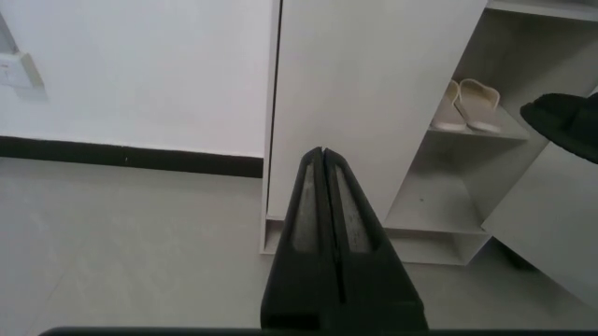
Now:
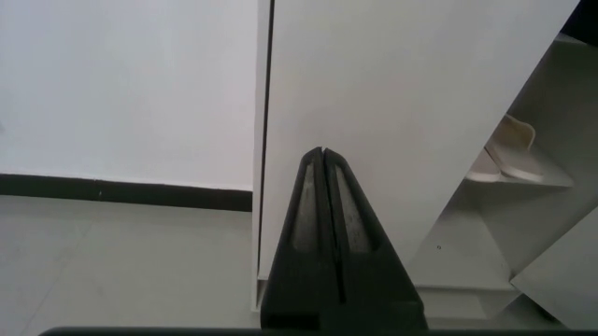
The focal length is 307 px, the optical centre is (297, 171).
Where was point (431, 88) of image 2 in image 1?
[401, 41]
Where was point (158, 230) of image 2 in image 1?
[178, 190]
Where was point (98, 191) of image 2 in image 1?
[124, 158]
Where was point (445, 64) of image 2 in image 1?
[410, 23]
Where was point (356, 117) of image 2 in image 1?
[347, 64]
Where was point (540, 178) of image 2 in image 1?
[499, 129]
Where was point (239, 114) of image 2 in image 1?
[251, 85]
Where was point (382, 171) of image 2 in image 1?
[368, 111]
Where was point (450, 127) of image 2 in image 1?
[417, 74]
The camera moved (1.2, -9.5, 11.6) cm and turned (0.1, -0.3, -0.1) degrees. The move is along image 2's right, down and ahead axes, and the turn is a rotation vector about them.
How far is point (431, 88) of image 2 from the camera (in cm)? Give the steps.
Same point in image 1: (401, 41)
Lens distortion: small
Without the rotation = (401, 41) rotated by (-0.1, 0.3, 0.1) degrees = (403, 42)
Shift in y = 42 - 88 = -46 px
Pixels from centre = 42 - 171 = -129 px
Depth = (focal length · move down - pixels from centre · move ahead) / shift = (307 · (-9.5) - (-129) · 11.6) / (-46) = (-2916.5 - (-1496.4)) / (-46) = -1420.1 / (-46) = 30.9 cm
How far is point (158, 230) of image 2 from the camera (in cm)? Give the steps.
Same point in image 1: (178, 190)
Lens distortion: small
Without the rotation = (178, 190) rotated by (-0.1, 0.3, 0.1) degrees = (180, 190)
Shift in y = 190 - 230 = -40 px
Pixels from centre = 190 - 171 = 19 px
Depth = (focal length · move down - pixels from centre · move ahead) / shift = (307 · (-9.5) - 19 · 11.6) / (-40) = (-2916.5 - 220.4) / (-40) = -3136.9 / (-40) = 78.4 cm
